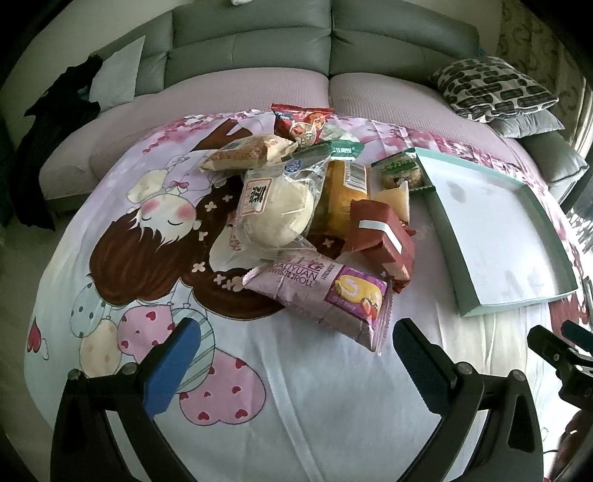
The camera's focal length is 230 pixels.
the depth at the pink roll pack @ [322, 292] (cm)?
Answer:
14.6
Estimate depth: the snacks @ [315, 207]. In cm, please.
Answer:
18.1
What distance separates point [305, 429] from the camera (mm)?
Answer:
124
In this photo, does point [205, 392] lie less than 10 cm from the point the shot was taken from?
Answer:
No.
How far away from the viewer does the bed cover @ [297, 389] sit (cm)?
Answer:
14.2
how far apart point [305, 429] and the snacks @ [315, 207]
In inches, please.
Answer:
6.7
